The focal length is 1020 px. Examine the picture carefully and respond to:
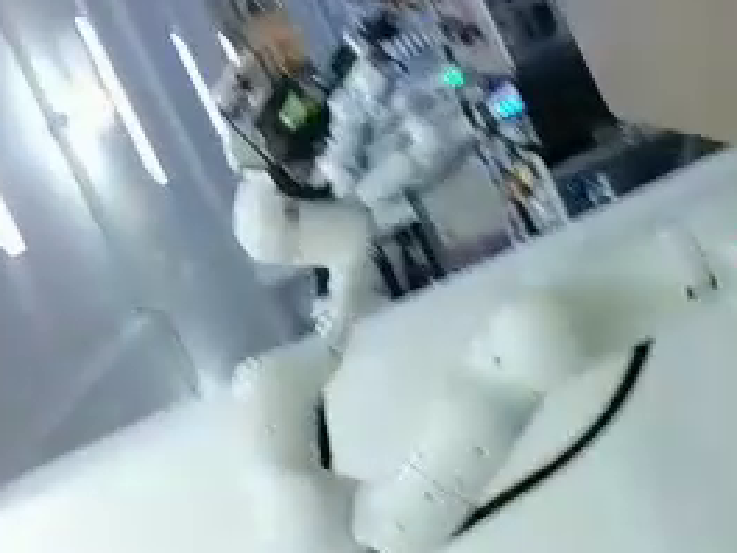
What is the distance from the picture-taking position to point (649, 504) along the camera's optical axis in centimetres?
135.4

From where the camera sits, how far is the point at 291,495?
1.024 m

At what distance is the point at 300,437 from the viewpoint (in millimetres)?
1037

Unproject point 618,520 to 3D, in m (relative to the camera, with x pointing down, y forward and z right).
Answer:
(0.339, 1.361, 0.349)

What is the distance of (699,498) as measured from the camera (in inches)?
53.02

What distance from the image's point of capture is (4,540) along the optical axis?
152.1cm

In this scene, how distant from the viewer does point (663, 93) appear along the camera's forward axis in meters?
1.102

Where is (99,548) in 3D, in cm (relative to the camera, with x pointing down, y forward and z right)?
(41.7, 148.9, -41.5)

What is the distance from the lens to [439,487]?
1.027 meters

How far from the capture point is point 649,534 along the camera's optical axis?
53.45 inches

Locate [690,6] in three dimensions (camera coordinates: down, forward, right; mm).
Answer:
(-252, 894, 300)

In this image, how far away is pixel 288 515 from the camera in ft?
3.358
